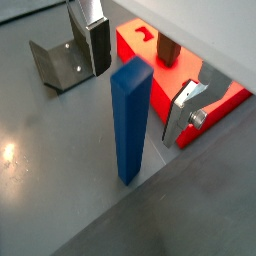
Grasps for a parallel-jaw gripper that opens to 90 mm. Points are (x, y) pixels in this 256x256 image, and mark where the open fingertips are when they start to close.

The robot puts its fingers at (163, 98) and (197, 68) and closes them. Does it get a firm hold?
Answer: No

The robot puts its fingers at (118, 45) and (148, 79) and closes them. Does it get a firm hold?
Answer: No

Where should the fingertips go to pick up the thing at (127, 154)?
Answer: [[105, 113], [157, 100]]

